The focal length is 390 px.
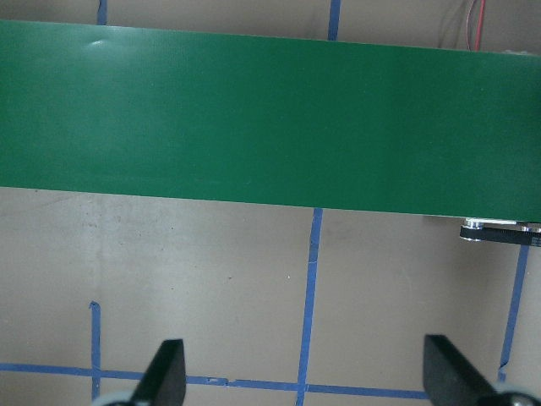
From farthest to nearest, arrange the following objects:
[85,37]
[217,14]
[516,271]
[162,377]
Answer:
[516,271] > [217,14] > [85,37] > [162,377]

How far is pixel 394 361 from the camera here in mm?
459

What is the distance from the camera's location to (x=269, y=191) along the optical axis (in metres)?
0.357

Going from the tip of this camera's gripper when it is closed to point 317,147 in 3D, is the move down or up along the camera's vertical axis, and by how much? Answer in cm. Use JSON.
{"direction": "up", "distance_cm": 10.8}

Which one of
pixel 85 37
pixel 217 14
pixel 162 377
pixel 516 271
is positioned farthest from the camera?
pixel 516 271

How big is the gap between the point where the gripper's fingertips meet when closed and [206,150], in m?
0.231

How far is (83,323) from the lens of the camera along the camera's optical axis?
45.1 centimetres

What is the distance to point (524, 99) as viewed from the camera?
0.344m

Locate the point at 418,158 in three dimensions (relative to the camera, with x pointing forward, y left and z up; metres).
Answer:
(0.351, -0.132, 0.041)

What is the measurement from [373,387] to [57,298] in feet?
1.251

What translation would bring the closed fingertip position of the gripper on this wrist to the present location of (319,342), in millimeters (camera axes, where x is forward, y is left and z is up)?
(295, -44, -104)

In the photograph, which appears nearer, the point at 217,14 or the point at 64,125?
the point at 64,125

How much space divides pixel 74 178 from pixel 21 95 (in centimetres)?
8.7

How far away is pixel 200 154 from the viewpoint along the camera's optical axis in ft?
1.159

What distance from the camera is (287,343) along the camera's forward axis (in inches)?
17.95

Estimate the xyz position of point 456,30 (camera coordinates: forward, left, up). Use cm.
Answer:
(40.3, -19.0, 17.9)

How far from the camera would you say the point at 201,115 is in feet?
1.143

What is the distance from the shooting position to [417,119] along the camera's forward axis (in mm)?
346

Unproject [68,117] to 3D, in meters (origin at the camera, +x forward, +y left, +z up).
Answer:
(0.350, 0.182, 0.077)

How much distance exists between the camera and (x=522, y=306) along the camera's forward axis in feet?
1.474

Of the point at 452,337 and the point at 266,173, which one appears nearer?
the point at 266,173

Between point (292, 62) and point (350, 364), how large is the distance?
34.1 cm

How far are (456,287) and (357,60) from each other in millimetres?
279

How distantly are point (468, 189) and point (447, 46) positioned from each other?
0.522 ft

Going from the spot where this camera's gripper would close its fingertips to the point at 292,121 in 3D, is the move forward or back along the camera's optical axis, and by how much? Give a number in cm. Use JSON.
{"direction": "forward", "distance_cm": 18.8}

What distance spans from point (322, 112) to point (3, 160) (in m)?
0.293

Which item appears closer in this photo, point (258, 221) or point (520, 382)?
point (258, 221)
